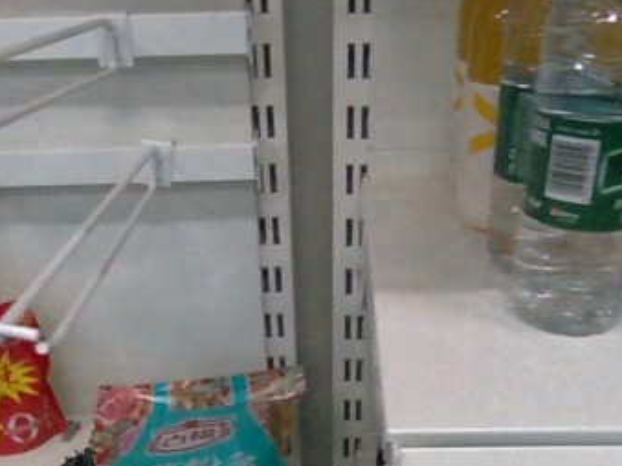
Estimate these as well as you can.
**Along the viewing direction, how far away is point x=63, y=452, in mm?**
667 millimeters

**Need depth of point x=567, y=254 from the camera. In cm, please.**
36.6 centimeters

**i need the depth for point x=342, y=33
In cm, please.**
58.9 centimeters

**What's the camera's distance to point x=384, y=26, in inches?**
23.1 inches

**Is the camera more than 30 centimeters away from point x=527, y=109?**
Yes

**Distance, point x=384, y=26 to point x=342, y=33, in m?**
0.033 meters

